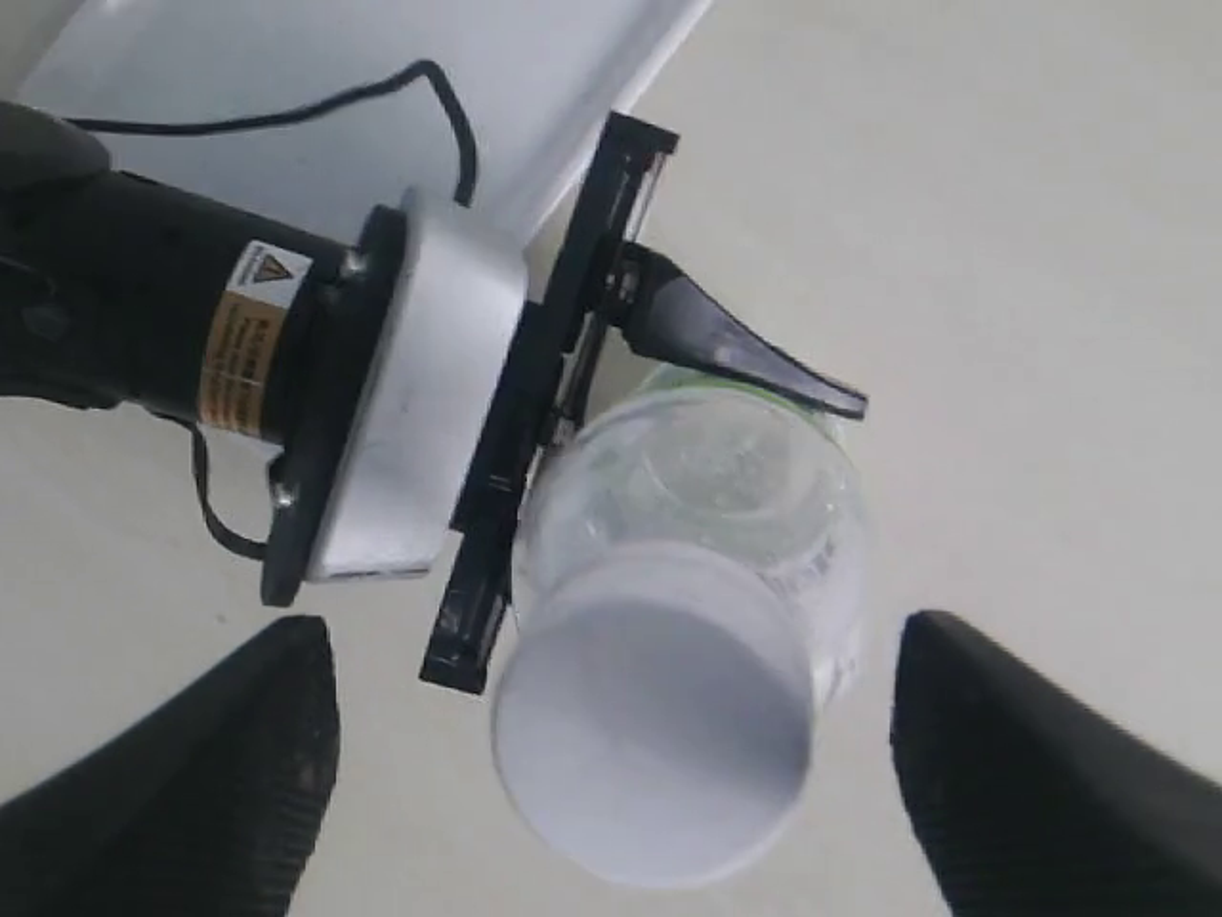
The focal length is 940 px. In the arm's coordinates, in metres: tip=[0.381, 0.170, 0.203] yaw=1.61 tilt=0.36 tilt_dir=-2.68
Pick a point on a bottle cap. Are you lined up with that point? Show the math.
Bottle cap: pixel (652, 736)
Where the gripper would land: (620, 685)
Gap right in the image ≈ 0.005 m
Gap up in the image ≈ -0.004 m
Image right, in the arm's axes = (cos(yaw), sin(yaw)) = (cos(1.61), sin(1.61)) = (-0.039, 0.999)
Image up, in the arm's axes = (-sin(yaw), cos(yaw)) = (-0.999, -0.039)
Move = gap right * image right + gap up * image up = 0.005 * (-0.039, 0.999) + (-0.004) * (-0.999, -0.039) = (0.004, 0.005) m
New position = tip + move = (0.381, 0.170) + (0.004, 0.005) = (0.385, 0.175) m
Length of the move = sqrt(0.004^2 + 0.005^2) = 0.006 m
Lined up (within 0.02 m)? 0.006 < 0.02, so yes
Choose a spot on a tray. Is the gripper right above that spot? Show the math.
Tray: pixel (382, 56)
Where the gripper would land: (620, 685)
Gap right in the image ≈ -0.123 m
Gap up in the image ≈ 0.163 m
Image right, in the arm's axes = (cos(yaw), sin(yaw)) = (cos(1.61), sin(1.61)) = (-0.039, 0.999)
Image up, in the arm's axes = (-sin(yaw), cos(yaw)) = (-0.999, -0.039)
Move = gap right * image right + gap up * image up = -0.123 * (-0.039, 0.999) + 0.163 * (-0.999, -0.039) = (-0.158, -0.129) m
New position = tip + move = (0.381, 0.170) + (-0.158, -0.129) = (0.223, 0.041) m
Length of the move = sqrt((-0.158)^2 + (-0.129)^2) = 0.204 m
Lined up (within 0.02 m)? 0.204 >= 0.02, so no
